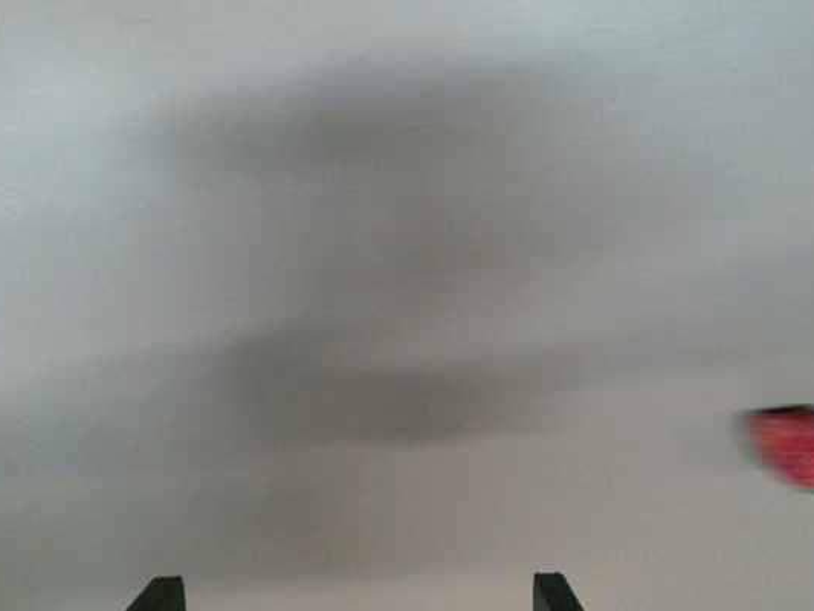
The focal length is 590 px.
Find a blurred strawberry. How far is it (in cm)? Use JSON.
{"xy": [807, 445], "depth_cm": 22.4}
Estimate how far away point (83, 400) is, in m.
0.297
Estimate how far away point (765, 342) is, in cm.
22.7
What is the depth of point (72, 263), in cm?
26.0
